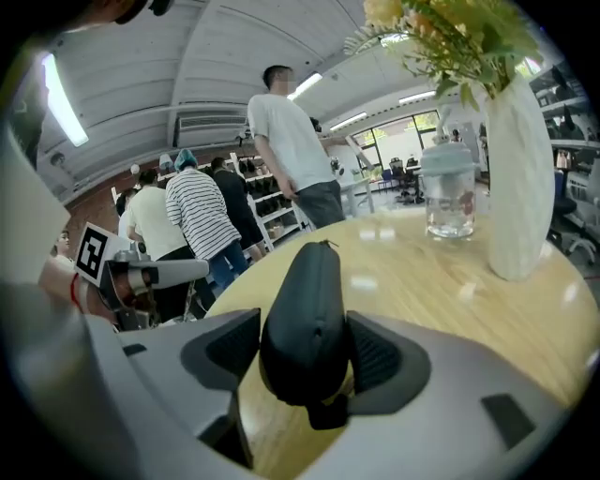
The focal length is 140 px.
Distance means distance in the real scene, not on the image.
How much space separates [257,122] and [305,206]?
1.910ft

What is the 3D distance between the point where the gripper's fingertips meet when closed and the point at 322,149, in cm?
90.2

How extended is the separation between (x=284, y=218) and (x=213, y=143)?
251.6cm

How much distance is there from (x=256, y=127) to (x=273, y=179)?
243.5 centimetres

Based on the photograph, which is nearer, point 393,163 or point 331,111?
point 331,111

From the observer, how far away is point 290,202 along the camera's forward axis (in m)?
3.39

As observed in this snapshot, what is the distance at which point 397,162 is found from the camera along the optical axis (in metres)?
4.39

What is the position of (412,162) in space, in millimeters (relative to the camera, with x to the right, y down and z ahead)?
(3782, -2693, 3807)

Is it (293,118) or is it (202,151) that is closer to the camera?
(293,118)

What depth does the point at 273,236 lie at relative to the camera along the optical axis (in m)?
3.03

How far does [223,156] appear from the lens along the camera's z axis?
2634mm

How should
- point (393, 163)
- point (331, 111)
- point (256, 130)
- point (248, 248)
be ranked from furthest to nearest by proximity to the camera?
point (393, 163) → point (331, 111) → point (248, 248) → point (256, 130)

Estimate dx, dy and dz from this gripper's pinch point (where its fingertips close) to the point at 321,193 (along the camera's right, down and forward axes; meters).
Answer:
(0.104, -0.301, 0.618)

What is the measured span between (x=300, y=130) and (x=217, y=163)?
135.2 cm

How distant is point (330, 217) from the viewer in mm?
750

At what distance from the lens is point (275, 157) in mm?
714

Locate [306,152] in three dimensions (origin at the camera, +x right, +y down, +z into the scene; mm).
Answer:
(19, -490, 711)

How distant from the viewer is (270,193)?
2985 mm

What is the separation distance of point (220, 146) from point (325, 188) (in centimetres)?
325.4

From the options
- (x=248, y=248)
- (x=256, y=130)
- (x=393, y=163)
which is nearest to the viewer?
(x=256, y=130)

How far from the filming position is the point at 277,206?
3.13 meters

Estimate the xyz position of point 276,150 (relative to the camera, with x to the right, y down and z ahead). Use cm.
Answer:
(-15.3, -51.8, 72.7)

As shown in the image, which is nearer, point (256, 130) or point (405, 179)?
point (256, 130)

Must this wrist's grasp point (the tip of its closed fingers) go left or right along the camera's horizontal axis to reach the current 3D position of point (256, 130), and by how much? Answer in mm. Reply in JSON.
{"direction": "left", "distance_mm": 258}

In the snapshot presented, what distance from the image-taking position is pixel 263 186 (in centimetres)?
282.1

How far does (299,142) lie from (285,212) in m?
2.65
